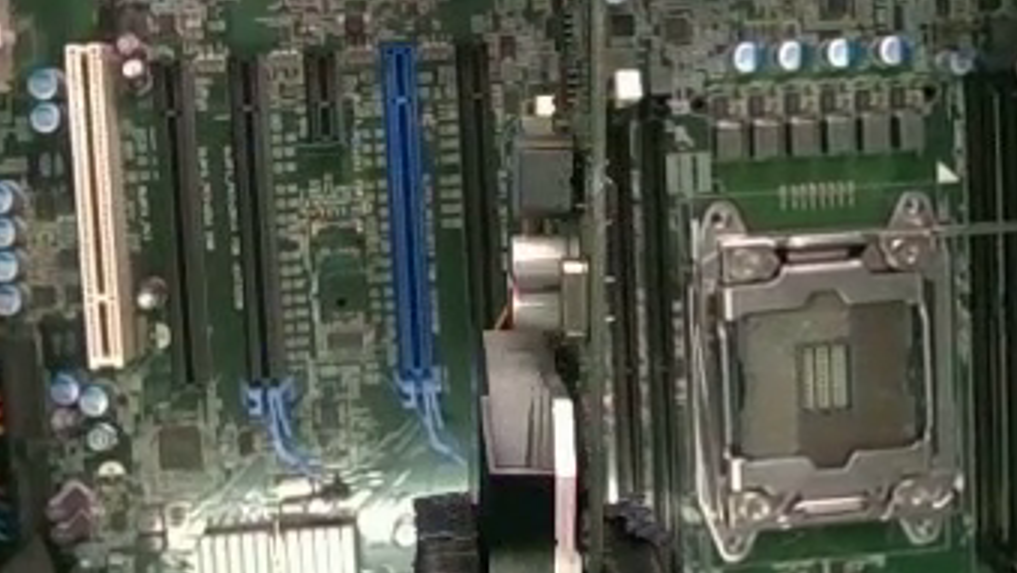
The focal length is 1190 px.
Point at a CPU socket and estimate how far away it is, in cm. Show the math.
Pixel: (820, 334)
Endpoints: (816, 236), (829, 524)
Size in pixels = √((829 − 816)² + (524 − 236)²) = 288 px
Real size ≈ 8.3 cm
Distance = focal length × real size ÷ size in pixels = 1190 × 8.3 ÷ 288 = 34.3 cm
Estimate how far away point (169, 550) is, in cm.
32.7
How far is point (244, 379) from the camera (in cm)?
32.5
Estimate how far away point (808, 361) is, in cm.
33.4
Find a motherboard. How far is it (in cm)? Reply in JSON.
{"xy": [280, 163], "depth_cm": 32.3}
